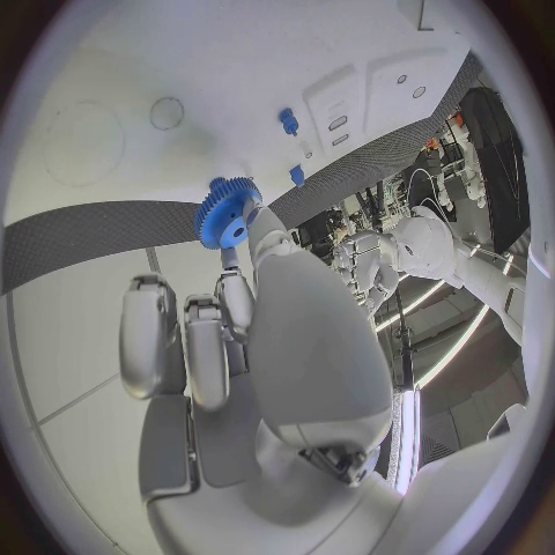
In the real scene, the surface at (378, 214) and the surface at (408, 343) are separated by 50 centimeters, point to point.
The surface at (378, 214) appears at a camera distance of 62 centimeters.
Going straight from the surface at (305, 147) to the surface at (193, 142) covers 13 centimeters.
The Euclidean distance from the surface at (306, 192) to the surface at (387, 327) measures 301 centimeters.
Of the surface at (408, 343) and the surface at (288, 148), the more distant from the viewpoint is the surface at (408, 343).
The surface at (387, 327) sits 238 centimeters from the camera.
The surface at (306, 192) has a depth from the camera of 36 centimeters.
